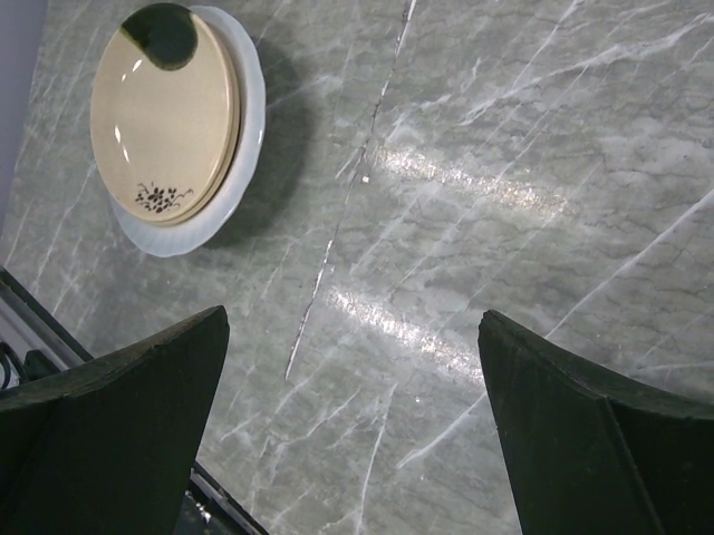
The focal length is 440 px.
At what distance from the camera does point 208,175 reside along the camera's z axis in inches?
11.71

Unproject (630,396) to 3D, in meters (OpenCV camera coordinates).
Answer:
(0.046, 0.023, 0.076)

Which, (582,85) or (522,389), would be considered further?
(582,85)

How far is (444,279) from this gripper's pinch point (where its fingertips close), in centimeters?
10.9

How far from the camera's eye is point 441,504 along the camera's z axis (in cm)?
24.2

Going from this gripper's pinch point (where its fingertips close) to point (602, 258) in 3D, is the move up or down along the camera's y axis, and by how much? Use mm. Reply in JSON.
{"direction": "up", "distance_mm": 22}

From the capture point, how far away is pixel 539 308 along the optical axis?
8.62 inches

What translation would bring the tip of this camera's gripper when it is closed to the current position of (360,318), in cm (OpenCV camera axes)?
(0.3, 1.5, 12.5)

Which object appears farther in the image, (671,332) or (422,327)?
(422,327)

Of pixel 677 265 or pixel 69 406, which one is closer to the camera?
pixel 69 406

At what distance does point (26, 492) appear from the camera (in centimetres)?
6.4

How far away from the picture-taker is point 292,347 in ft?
0.990

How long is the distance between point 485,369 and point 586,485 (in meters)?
0.065

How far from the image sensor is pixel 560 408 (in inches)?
3.35

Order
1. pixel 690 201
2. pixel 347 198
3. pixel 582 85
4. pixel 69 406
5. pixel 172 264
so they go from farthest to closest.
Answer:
pixel 172 264, pixel 347 198, pixel 582 85, pixel 690 201, pixel 69 406

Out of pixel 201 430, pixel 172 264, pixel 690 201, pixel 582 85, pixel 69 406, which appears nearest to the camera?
pixel 69 406

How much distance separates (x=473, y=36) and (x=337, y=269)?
0.157 metres

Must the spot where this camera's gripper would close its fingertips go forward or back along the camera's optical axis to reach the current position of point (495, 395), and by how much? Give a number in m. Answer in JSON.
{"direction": "back", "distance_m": 0.021}

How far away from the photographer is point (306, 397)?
0.965ft

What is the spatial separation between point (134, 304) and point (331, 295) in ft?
0.739

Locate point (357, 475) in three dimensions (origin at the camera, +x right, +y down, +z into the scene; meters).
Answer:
(-0.005, 0.131, 0.271)

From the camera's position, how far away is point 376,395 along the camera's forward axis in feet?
0.873

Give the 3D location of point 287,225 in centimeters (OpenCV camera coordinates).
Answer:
(-5.4, -2.8, 30.8)

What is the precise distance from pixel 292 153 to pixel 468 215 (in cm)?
13.6

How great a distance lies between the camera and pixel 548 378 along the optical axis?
0.298 feet

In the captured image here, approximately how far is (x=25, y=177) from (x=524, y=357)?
64.3 cm

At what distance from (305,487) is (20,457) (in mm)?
261
